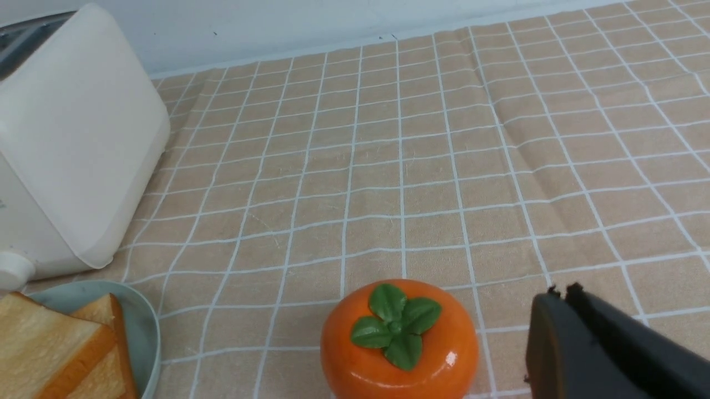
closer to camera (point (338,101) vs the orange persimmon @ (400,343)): The orange persimmon @ (400,343).
